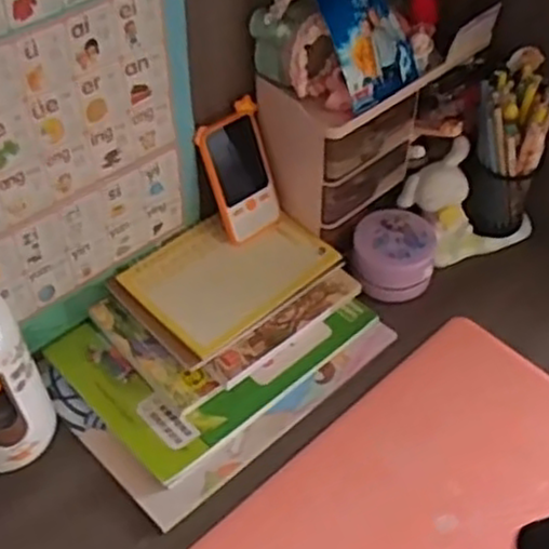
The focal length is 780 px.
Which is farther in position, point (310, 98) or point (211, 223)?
point (211, 223)

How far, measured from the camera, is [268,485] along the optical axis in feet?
2.13

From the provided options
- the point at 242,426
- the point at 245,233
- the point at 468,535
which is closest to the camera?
the point at 468,535

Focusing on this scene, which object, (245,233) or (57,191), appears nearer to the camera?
(57,191)

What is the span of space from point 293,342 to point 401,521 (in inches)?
7.38

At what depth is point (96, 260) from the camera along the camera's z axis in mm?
698

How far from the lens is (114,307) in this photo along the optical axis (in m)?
0.72

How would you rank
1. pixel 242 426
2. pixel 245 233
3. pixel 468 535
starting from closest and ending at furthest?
pixel 468 535 < pixel 242 426 < pixel 245 233

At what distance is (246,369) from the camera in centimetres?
68.0

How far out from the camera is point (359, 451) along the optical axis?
665mm

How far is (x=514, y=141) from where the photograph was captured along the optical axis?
28.20 inches

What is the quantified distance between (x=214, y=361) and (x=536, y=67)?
40.2cm

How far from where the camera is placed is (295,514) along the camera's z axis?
0.63 metres

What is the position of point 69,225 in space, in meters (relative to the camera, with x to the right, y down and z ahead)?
(-0.168, -0.040, 0.648)

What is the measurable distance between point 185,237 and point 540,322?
37.0 cm

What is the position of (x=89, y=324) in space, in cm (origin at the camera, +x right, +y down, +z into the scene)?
(-17.2, 4.7, 72.7)

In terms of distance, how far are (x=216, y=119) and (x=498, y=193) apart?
11.40 inches

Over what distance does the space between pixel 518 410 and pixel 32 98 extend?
47.2 cm

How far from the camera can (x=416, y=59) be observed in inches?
27.71

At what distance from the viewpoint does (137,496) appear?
62.8cm

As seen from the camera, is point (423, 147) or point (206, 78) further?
point (423, 147)

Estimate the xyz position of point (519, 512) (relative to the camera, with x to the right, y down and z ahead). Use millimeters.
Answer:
(197, 191, 611)

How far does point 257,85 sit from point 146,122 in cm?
12.1
